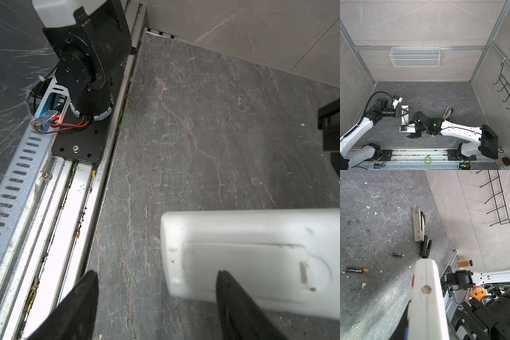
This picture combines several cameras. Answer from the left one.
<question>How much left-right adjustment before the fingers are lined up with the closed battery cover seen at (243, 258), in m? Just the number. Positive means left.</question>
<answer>-0.044</answer>
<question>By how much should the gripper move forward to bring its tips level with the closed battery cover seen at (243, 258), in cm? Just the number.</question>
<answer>0.6</answer>
